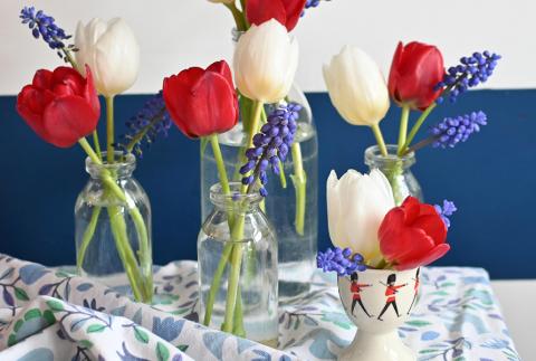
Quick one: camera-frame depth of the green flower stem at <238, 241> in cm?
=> 99.2 centimeters.
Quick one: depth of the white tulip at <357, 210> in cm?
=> 94.6 centimeters.
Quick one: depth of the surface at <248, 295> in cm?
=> 100.7 centimeters.
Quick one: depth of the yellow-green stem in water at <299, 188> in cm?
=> 108.2 centimeters.
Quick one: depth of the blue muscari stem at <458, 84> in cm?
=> 101.7 centimeters.
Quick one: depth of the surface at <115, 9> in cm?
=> 120.6 centimeters.
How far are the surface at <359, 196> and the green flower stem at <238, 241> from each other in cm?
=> 9.3 centimeters.
